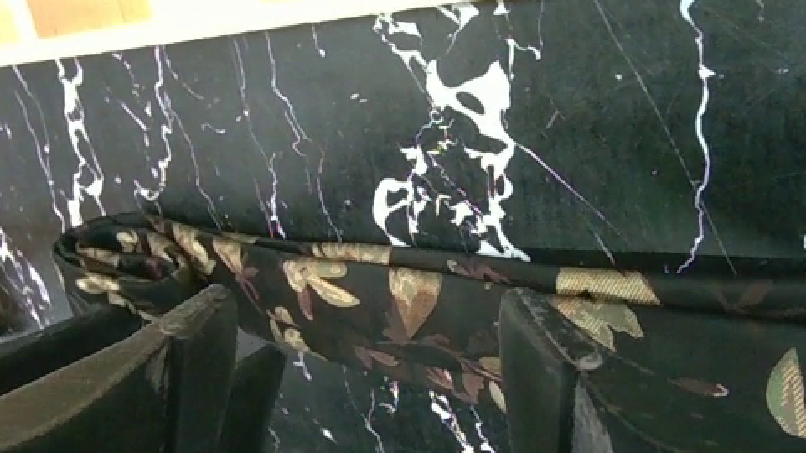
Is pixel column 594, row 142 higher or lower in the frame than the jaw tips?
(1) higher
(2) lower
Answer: 1
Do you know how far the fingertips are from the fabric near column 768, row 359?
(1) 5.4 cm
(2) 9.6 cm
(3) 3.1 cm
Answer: 2
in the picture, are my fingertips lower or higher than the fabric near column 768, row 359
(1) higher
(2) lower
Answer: 1
